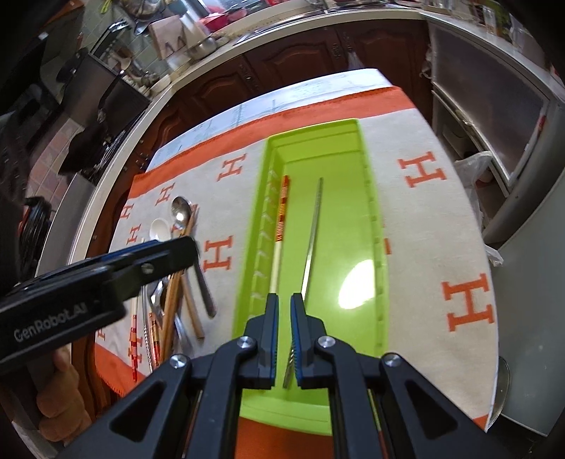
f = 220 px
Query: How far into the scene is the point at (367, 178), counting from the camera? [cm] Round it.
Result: It's about 19 cm away.
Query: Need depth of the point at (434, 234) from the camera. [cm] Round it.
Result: About 16 cm.
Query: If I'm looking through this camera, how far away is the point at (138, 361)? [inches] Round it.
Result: The depth is 9 in.
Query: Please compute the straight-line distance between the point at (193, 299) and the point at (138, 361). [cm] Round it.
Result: About 16 cm apart.
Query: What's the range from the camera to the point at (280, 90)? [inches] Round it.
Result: Approximately 16 in.
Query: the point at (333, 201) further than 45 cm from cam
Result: no
